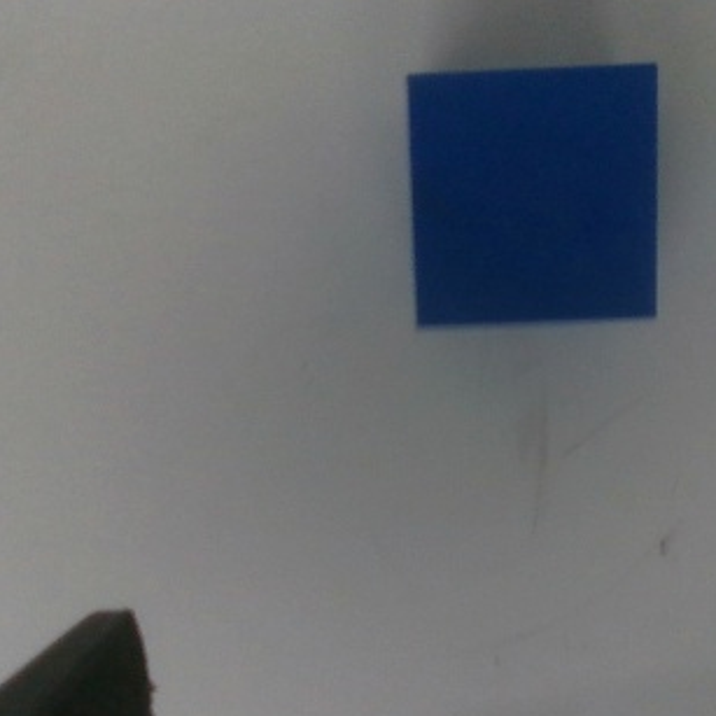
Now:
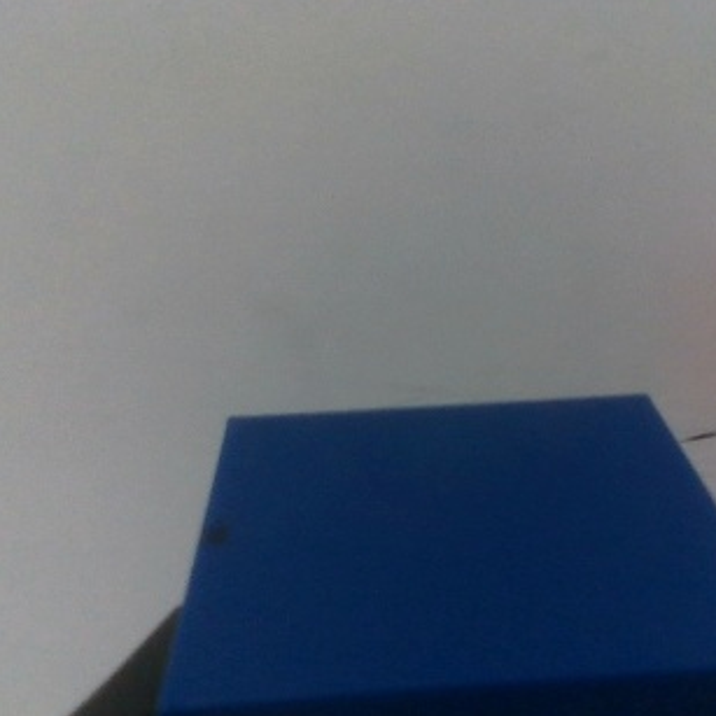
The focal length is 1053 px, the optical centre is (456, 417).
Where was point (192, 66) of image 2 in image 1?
out of view
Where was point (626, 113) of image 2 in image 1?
out of view
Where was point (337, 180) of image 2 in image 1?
out of view
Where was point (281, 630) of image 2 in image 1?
on the gripper
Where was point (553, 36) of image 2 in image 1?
out of view
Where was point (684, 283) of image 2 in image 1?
out of view
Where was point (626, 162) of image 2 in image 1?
out of view
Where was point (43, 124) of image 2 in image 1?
out of view
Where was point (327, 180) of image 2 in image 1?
out of view
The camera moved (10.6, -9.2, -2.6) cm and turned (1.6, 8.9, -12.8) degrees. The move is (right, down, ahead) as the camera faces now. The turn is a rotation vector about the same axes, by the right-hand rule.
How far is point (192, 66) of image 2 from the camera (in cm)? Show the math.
In image 1: out of view, so can't triangulate
Estimated depth ≈ 25.9 cm
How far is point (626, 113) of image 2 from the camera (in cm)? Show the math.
In image 1: out of view, so can't triangulate
Estimated depth ≈ 27.0 cm
